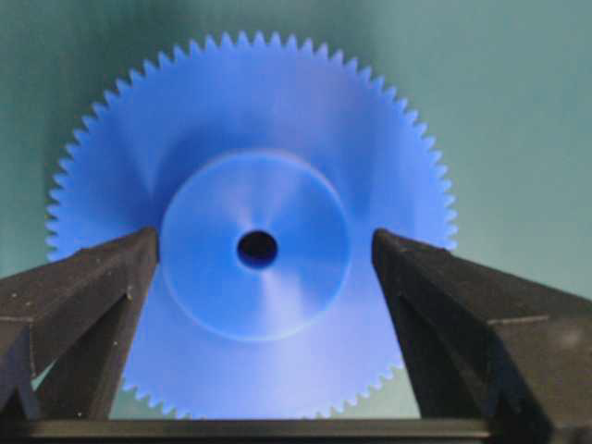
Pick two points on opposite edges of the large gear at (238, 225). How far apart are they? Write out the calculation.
Physical span ≈ 12.4 cm
Endpoints: (48, 225), (453, 225)
Span in the image = 453 - 48 = 405 px
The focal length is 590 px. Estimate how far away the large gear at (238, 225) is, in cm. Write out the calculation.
Depth = focal length · physical span / span in the image = 590 · 12.4 / 405 = 18.1 cm
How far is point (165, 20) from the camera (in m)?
0.187
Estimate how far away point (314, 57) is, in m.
0.176
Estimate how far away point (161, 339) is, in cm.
17.9
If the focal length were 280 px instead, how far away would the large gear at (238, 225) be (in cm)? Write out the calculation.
Depth = focal length · physical span / span in the image = 280 · 12.4 / 405 = 8.6 cm
